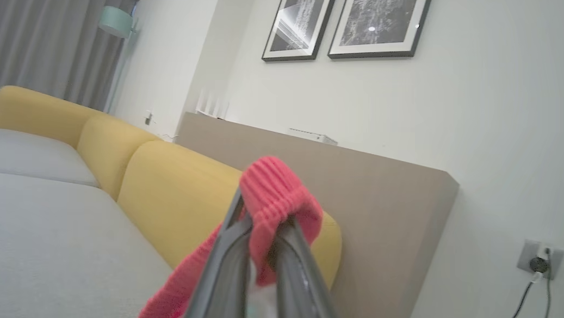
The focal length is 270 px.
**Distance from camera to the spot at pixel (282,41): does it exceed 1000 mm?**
Yes.

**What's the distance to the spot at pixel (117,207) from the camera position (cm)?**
109.3 cm.

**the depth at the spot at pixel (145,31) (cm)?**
256.6 cm.

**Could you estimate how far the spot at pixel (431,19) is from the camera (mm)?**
1178 mm.

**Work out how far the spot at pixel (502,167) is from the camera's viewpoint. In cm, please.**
91.9 cm.

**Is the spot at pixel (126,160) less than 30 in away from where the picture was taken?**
No.

